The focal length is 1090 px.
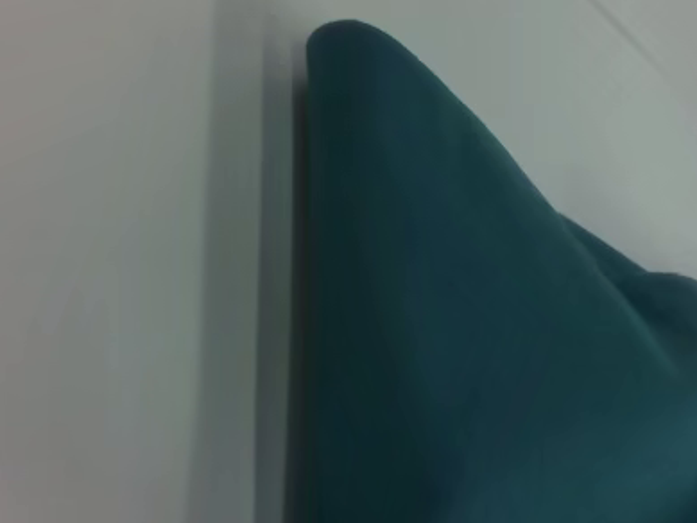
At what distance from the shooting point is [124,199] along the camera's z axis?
205 mm

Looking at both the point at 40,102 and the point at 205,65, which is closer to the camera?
the point at 40,102

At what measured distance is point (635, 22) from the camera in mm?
463

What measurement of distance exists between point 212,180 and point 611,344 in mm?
95

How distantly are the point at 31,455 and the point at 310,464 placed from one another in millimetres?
62

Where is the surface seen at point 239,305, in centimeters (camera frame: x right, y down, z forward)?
(-2.2, 0.9, 22.1)

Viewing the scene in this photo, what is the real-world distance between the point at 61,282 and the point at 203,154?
50 millimetres

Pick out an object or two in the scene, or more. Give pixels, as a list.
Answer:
- shirt (513, 466)

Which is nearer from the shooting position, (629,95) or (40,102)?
(40,102)

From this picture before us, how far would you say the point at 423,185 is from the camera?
23.0 centimetres

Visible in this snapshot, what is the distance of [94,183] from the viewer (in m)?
0.200

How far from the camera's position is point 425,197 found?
229 millimetres

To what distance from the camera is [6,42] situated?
19.4 centimetres

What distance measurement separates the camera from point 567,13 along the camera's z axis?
1.336 ft

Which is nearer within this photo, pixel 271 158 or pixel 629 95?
pixel 271 158

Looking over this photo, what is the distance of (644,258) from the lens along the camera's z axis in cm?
40.0

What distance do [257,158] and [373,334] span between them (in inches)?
1.97

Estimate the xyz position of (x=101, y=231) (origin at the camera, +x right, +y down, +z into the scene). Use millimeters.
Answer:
(-45, -5, 198)
